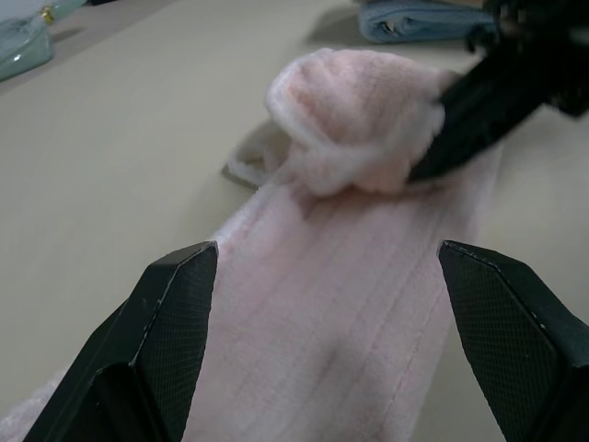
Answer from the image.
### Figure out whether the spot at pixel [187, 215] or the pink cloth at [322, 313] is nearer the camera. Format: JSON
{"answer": "pink cloth at [322, 313]"}

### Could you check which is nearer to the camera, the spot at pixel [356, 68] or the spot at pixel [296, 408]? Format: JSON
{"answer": "spot at pixel [296, 408]"}

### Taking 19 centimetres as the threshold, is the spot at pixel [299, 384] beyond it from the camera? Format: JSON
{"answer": false}

